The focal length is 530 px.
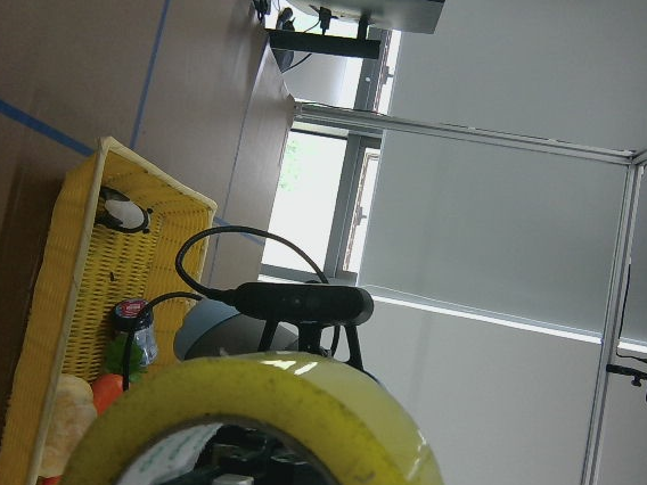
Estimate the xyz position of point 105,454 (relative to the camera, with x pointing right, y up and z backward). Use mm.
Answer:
(-64, -62, -154)

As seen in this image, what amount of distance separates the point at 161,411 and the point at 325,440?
4.6 cm

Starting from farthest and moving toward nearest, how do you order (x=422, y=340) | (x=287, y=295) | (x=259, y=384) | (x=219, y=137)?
(x=422, y=340)
(x=219, y=137)
(x=287, y=295)
(x=259, y=384)

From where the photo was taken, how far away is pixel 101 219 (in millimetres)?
570

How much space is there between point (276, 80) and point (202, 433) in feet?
3.701

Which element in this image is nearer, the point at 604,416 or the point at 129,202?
the point at 129,202

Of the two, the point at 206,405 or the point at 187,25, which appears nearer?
the point at 206,405

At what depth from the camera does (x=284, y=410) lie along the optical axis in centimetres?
14.2

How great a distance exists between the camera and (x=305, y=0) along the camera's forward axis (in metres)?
1.022

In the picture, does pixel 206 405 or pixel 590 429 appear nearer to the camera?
pixel 206 405

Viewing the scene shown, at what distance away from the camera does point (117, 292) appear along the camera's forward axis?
666mm

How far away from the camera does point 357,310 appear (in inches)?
12.45

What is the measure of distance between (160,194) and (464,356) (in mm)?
2018

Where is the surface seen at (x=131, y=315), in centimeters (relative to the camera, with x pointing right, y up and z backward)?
(-23.4, -9.0, -64.8)

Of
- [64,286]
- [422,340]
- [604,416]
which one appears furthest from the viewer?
[422,340]

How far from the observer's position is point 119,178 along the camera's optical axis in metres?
0.570

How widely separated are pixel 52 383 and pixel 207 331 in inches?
6.35

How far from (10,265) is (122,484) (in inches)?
15.24

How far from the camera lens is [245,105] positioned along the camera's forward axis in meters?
1.041

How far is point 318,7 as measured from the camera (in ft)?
3.476

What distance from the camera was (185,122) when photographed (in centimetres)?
78.5

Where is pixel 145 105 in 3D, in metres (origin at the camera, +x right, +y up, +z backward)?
(-0.222, 0.171, -0.663)

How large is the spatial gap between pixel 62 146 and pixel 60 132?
1.3cm
